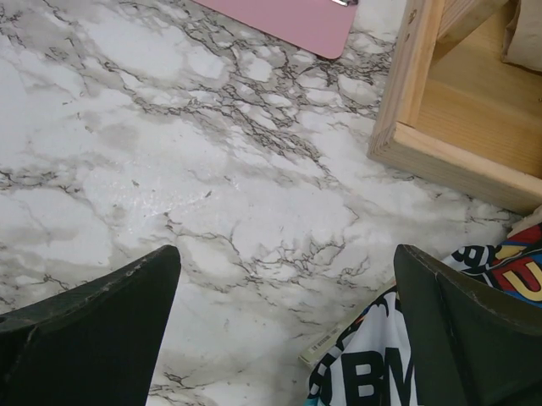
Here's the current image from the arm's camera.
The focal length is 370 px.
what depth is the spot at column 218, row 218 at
Roughly 29.8 centimeters.
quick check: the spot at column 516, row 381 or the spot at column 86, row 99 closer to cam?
The spot at column 516, row 381.
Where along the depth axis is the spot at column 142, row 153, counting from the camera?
Roughly 29.7 centimeters.
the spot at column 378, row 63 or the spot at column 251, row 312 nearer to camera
The spot at column 251, row 312.
